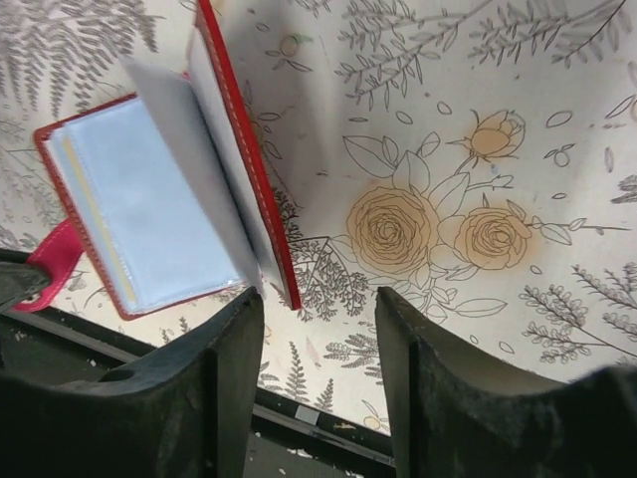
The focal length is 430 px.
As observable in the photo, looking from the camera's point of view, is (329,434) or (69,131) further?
(329,434)

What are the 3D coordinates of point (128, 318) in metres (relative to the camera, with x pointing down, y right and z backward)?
(0.040, -0.097, -0.219)

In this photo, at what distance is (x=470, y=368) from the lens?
0.251 feet

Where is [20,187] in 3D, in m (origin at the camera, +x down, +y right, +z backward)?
(-0.033, -0.192, -0.277)

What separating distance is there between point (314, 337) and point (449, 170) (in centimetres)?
10.6

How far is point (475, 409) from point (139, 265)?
188 mm

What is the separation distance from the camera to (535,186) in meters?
0.158

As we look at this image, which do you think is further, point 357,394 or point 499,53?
point 357,394

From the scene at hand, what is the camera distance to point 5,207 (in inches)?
11.40

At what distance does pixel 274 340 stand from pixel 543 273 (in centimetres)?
13.4

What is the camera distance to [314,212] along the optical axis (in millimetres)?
197

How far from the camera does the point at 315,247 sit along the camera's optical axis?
0.203 meters

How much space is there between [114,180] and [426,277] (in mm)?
148

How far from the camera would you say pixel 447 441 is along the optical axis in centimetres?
6.4

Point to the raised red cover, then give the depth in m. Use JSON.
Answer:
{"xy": [245, 148], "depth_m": 0.139}

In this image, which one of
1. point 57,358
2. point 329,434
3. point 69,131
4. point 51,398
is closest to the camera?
point 51,398

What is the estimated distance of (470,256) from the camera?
17.5 centimetres

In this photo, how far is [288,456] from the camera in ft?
0.821
